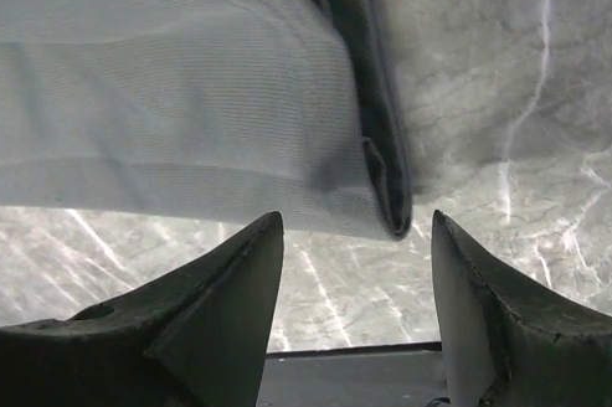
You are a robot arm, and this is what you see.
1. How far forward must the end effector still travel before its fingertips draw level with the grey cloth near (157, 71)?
0.04 m or so.
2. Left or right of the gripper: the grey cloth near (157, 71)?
Left, no doubt.
